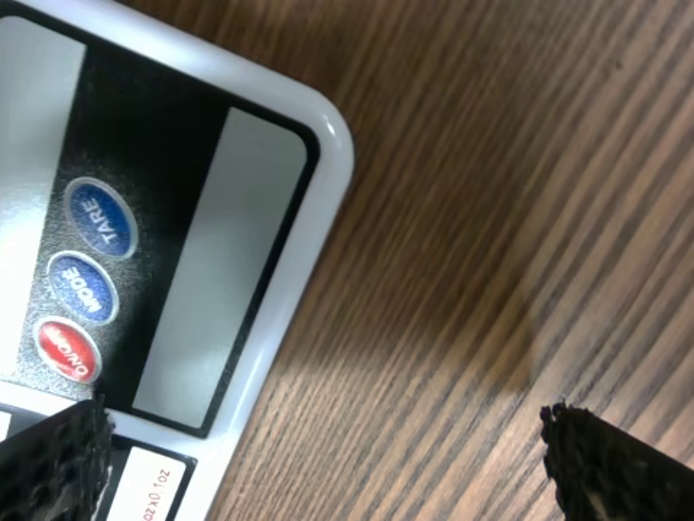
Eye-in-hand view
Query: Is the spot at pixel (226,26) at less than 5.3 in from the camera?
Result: Yes.
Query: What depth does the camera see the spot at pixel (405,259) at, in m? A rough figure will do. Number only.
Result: 0.10
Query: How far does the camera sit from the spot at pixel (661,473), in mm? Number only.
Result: 67
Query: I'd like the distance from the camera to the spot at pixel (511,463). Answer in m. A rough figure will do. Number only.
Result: 0.11
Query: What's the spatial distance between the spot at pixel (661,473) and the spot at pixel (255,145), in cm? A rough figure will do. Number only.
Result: 8
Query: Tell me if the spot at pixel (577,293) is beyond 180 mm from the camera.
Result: No.
